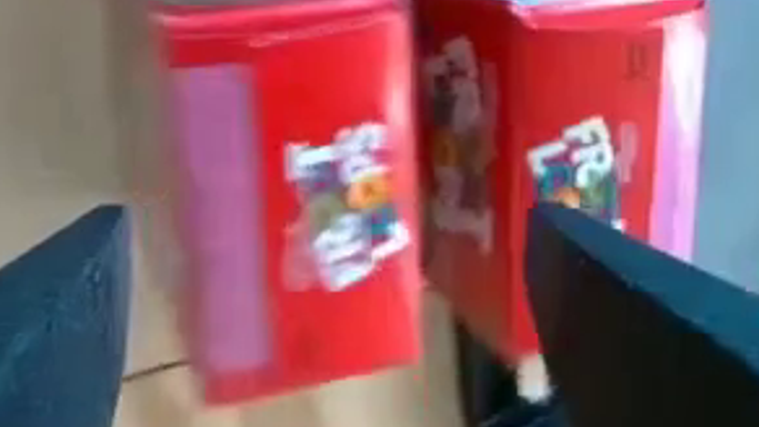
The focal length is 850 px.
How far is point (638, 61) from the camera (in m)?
0.156
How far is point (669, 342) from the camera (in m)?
0.075
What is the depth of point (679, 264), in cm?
8.5
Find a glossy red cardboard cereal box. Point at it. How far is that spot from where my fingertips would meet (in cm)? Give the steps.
Where the fingertips would meet: pixel (345, 240), depth ≈ 10.9 cm
Glossy red cardboard cereal box: pixel (284, 42), depth ≈ 13.8 cm
Forward = object depth − fingertip depth = 13.8 − 10.9 = 2.9 cm
Right of the fingertips ≈ -0.7 cm
Down from the fingertips ≈ -2.7 cm
Total distance = √(forward² + right² + down²) = √(2.9² + (-0.7)² + (-2.7)²) = 4.0 cm
